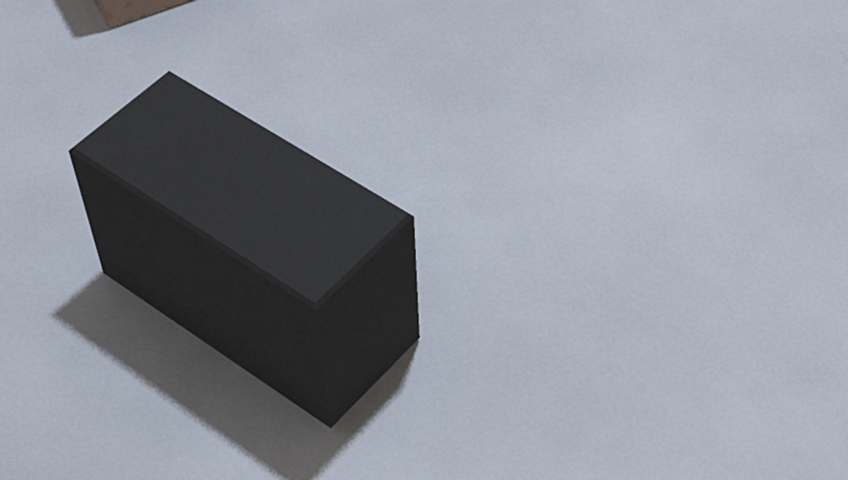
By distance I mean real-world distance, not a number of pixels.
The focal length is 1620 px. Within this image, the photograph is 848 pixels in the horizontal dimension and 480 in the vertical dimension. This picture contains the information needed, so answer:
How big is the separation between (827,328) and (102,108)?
0.564 feet

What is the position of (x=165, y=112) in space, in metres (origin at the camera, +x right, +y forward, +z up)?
(-0.051, 0.323, 0.025)

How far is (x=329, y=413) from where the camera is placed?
317 millimetres

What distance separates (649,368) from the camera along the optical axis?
0.329 m

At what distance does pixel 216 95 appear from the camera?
0.382 metres

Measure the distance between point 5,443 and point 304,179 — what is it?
80 mm

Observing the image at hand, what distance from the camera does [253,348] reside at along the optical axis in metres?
0.320

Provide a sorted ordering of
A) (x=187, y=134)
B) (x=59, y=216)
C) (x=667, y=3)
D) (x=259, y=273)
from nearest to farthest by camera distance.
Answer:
1. (x=259, y=273)
2. (x=187, y=134)
3. (x=59, y=216)
4. (x=667, y=3)

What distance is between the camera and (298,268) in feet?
0.972

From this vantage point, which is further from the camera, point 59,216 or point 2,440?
point 59,216

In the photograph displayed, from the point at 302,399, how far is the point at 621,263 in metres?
0.076

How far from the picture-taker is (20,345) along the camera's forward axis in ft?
1.104

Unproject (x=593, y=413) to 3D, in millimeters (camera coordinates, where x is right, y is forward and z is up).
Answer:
(34, 322, -34)

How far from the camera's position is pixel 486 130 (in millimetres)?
372

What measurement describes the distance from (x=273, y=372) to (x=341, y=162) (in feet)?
0.211

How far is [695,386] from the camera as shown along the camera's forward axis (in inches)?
12.82

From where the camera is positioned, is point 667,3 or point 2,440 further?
point 667,3

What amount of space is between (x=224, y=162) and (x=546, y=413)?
0.080m

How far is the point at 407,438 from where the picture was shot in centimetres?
32.0

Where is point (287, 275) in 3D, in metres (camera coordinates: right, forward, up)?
(-0.025, 0.295, -0.006)

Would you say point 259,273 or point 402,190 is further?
point 402,190

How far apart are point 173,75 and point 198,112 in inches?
0.48

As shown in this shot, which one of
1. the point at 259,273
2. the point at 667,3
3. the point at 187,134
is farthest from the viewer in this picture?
the point at 667,3
